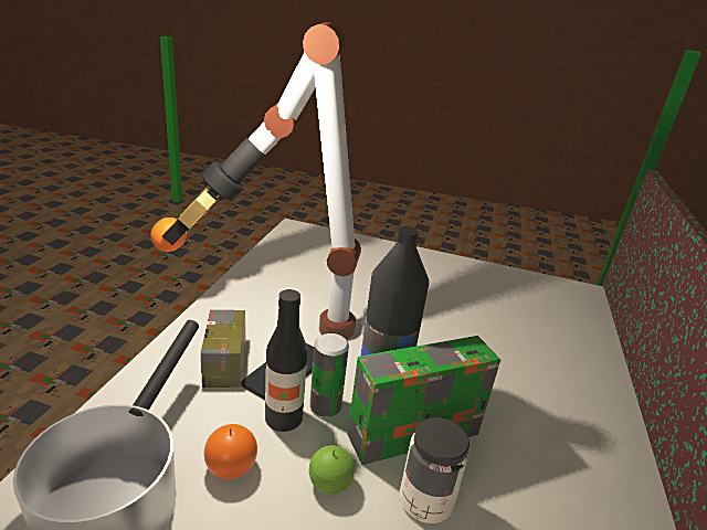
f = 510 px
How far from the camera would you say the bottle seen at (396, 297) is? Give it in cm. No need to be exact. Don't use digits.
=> seventy-four centimetres
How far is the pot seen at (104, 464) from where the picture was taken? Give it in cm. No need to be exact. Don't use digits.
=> seventy centimetres
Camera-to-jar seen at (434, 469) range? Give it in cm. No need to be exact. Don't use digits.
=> sixty-three centimetres
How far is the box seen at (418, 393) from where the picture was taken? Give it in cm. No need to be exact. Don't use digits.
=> seventy-two centimetres
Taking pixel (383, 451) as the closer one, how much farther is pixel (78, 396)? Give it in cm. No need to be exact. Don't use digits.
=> one hundred centimetres
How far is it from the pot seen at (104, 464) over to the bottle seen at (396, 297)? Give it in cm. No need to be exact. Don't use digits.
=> forty-six centimetres
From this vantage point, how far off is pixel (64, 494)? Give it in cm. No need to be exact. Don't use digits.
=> sixty-six centimetres
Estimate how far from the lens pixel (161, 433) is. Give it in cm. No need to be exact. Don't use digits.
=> sixty-seven centimetres
